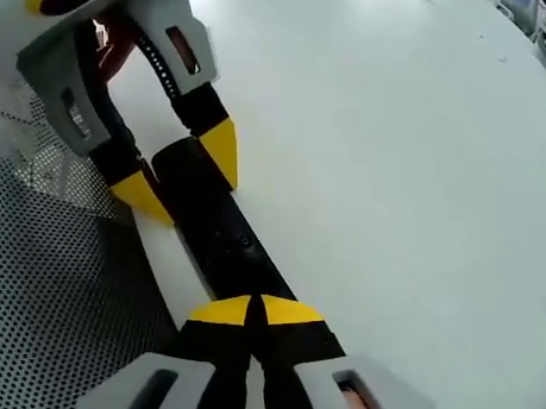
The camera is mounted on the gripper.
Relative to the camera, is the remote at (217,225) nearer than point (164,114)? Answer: yep
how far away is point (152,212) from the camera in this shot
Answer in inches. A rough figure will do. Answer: roughly 6 inches
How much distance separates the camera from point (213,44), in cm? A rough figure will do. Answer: roughly 22 centimeters
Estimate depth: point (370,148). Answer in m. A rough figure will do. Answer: roughly 0.18 meters
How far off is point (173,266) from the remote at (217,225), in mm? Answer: roughly 41 millimeters
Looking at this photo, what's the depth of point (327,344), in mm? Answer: roughly 74 millimeters
